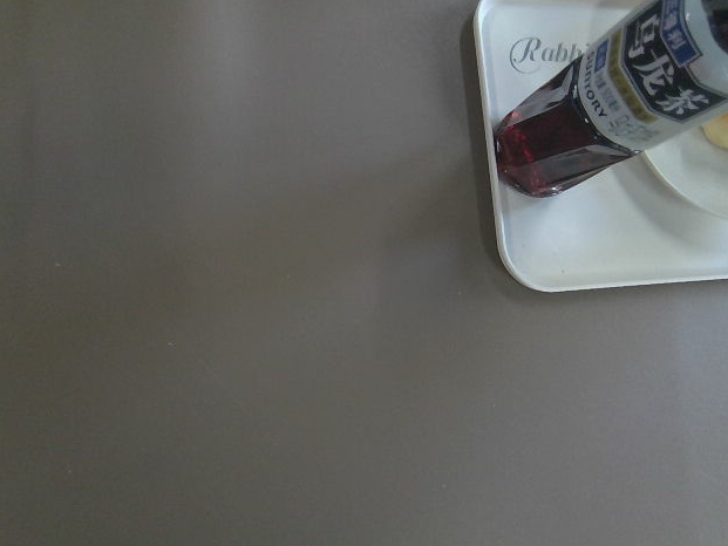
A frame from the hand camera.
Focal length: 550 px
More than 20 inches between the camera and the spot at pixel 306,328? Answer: No
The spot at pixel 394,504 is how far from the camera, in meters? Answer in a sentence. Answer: Along the camera's viewing axis, the spot at pixel 394,504 is 0.336 meters out.
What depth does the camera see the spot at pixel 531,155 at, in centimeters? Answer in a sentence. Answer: The range from the camera to the spot at pixel 531,155 is 34.3 centimeters.
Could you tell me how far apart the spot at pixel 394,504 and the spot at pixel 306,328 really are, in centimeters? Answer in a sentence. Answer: In the real scene, the spot at pixel 394,504 and the spot at pixel 306,328 are separated by 12.2 centimeters, point to point.
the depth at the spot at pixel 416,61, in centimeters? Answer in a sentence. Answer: Relative to the camera, the spot at pixel 416,61 sits at a depth of 37.6 centimeters.
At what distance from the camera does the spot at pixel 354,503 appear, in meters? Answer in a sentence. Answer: The estimated depth of the spot at pixel 354,503 from the camera is 0.331 meters.
